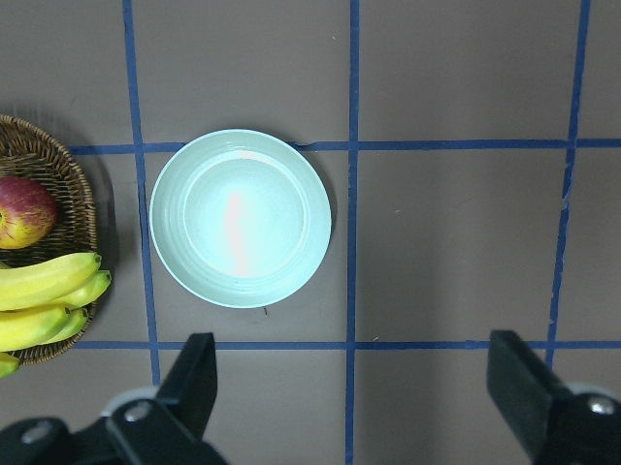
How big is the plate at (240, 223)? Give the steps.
Physical span ≈ 19.7 cm
Opposite edges: (149, 218), (330, 218)
Span in pixels = 330 - 149 = 181 px
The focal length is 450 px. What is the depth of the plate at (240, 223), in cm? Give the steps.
Depth = focal length × physical span / span in pixels = 450 × 19.7 / 181 = 49.0 cm
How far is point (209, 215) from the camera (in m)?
0.51
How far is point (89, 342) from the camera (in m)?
0.55
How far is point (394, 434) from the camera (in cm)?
56.8
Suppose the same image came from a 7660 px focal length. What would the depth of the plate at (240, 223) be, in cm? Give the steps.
Depth = focal length × physical span / span in pixels = 7660 × 19.7 / 181 = 833.7 cm
